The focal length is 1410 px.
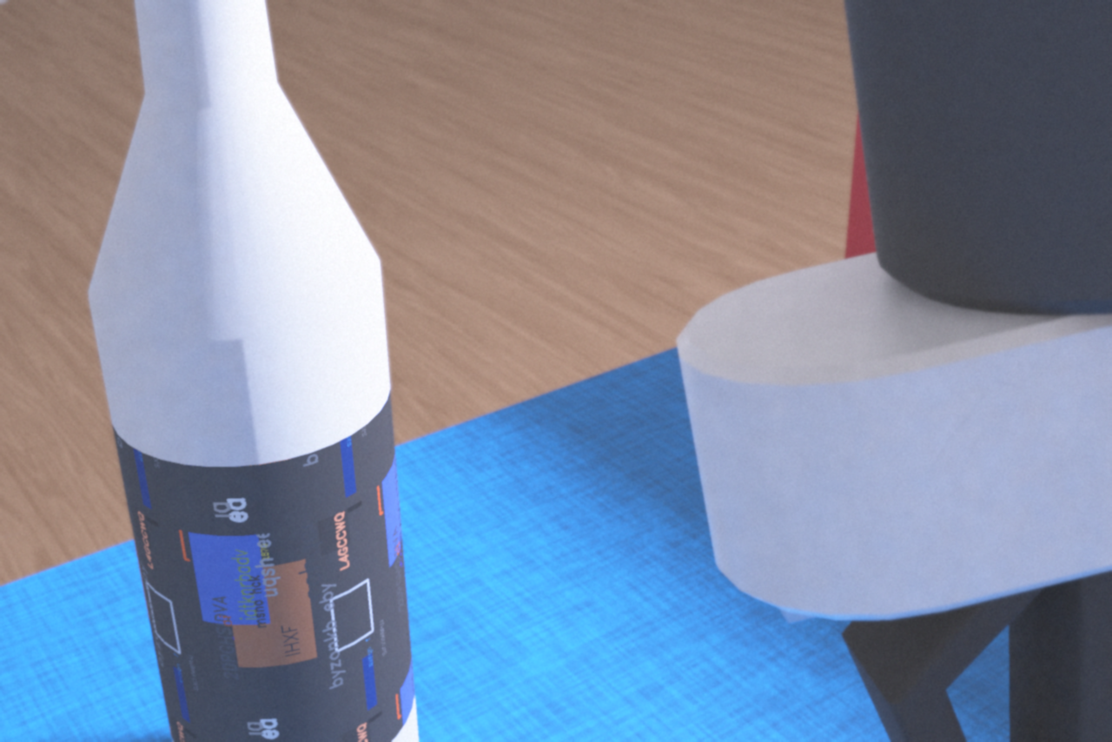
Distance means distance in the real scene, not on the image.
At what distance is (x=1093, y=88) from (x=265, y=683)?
29.3cm

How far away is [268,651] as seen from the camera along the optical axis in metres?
0.385

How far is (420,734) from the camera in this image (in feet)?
1.592

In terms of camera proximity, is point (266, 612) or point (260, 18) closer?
point (260, 18)

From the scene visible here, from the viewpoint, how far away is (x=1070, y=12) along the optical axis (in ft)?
0.534

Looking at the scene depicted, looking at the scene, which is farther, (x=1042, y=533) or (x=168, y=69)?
(x=168, y=69)

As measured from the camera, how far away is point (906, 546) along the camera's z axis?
0.183m

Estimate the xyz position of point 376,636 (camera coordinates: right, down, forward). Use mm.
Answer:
(-52, 76, 404)

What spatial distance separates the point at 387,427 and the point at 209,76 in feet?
0.354

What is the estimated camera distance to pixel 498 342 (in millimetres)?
2202

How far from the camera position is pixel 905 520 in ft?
0.598

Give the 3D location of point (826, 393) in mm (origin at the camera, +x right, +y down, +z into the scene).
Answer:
(34, 3, 178)

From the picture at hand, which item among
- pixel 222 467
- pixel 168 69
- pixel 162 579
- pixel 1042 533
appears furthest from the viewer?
pixel 162 579

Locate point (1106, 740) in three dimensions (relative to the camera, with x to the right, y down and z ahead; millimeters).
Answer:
(83, 56, 211)

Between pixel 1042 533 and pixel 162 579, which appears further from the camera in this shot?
pixel 162 579

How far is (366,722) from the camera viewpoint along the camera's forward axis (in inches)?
16.21

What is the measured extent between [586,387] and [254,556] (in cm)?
34.8

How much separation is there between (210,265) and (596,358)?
181.7 centimetres

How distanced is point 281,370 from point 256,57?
7.6 cm

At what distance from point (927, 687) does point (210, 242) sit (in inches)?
8.11

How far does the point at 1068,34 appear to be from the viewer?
164mm

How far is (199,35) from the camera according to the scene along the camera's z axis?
0.328 meters

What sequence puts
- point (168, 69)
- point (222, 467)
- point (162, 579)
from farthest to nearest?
1. point (162, 579)
2. point (222, 467)
3. point (168, 69)
